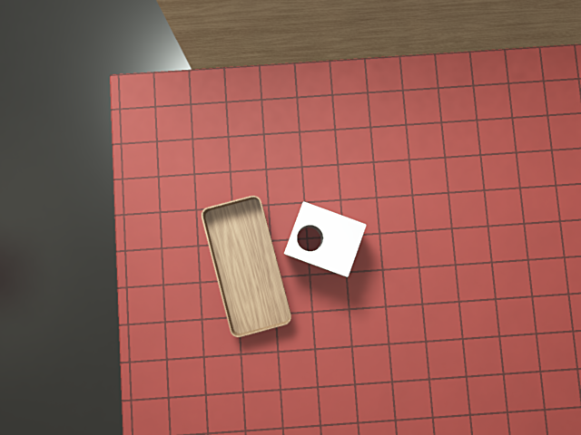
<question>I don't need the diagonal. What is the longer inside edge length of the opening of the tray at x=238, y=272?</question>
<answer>15.9 centimeters</answer>
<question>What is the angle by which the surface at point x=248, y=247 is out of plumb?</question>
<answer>90 degrees</answer>
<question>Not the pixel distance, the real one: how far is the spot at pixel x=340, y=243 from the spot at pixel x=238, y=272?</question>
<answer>13.8 centimeters</answer>
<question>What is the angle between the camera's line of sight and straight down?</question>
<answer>5 degrees</answer>
